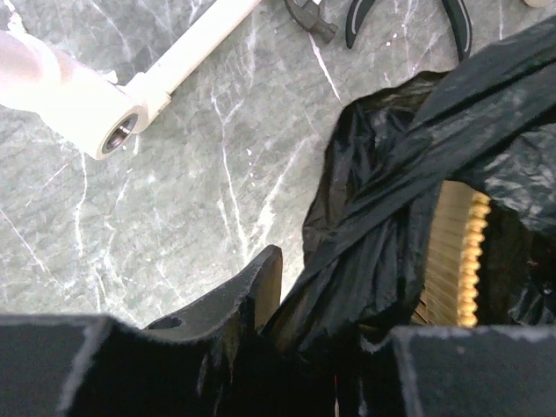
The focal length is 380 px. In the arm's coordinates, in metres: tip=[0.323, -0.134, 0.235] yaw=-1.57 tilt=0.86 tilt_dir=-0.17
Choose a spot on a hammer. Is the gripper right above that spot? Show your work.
Hammer: pixel (306, 15)
Going straight down, the gripper lands at: (269, 215)
Error right in the picture ≈ 0.032 m
Error up in the picture ≈ 0.185 m
Picture right, in the arm's axes = (cos(yaw), sin(yaw)) = (cos(-1.57), sin(-1.57)) = (0.001, -1.000)
Picture up, in the arm's axes = (-sin(yaw), cos(yaw)) = (1.000, 0.001)
Move = error right × picture right + error up × picture up = 0.032 × (0.001, -1.000) + 0.185 × (1.000, 0.001) = (0.185, -0.032) m
Target = tip + move = (0.323, -0.134) + (0.185, -0.032) = (0.508, -0.166) m
Distance to move = √(0.185² + (-0.032)²) = 0.188 m
Lined up (within 0.02 m)? 0.188 ≥ 0.02, so no
